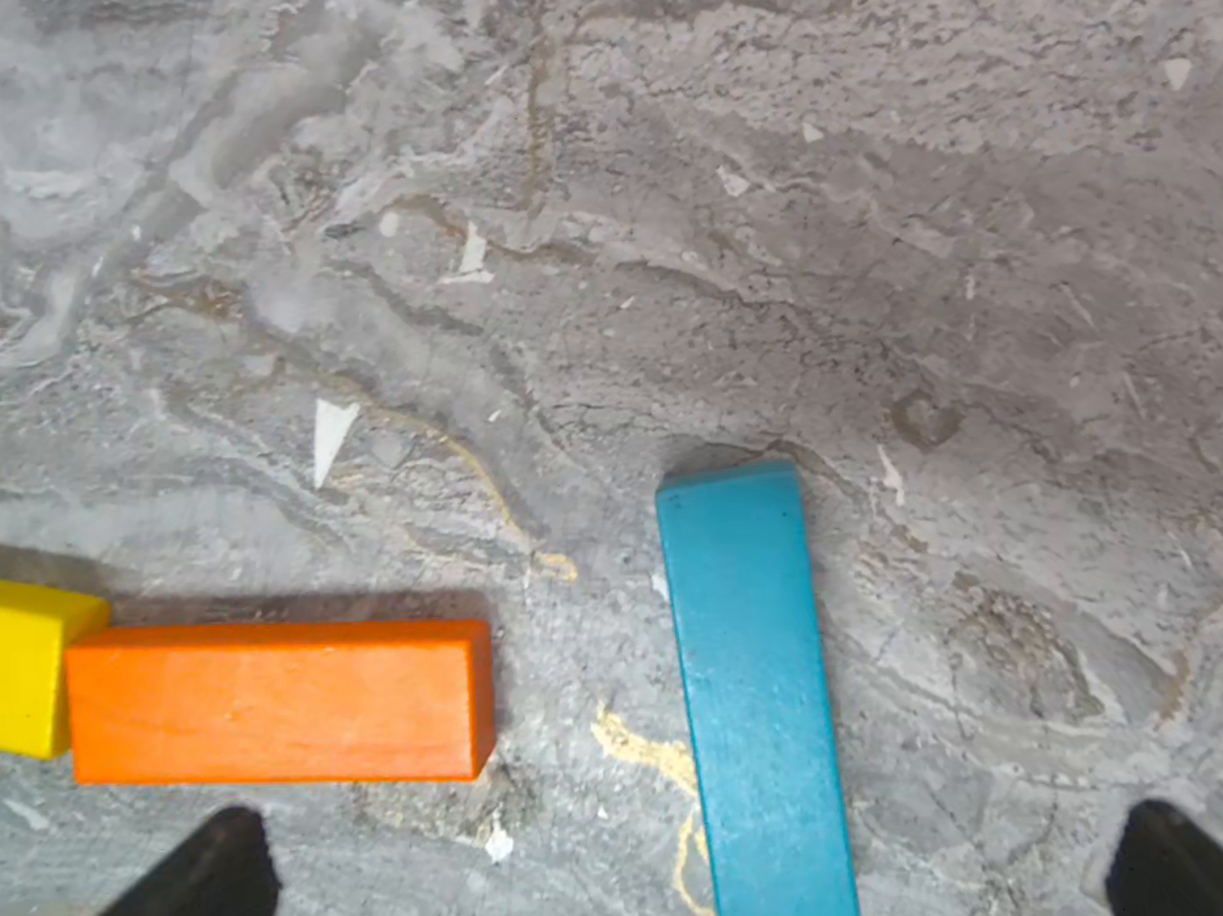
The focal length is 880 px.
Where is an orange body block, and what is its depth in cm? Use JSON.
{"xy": [278, 703], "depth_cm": 18.7}
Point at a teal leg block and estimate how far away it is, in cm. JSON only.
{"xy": [764, 703], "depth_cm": 18.0}
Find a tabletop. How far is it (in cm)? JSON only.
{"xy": [1126, 125], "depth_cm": 18.7}
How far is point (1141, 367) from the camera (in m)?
0.188
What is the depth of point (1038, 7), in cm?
18.7
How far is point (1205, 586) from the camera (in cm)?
18.9
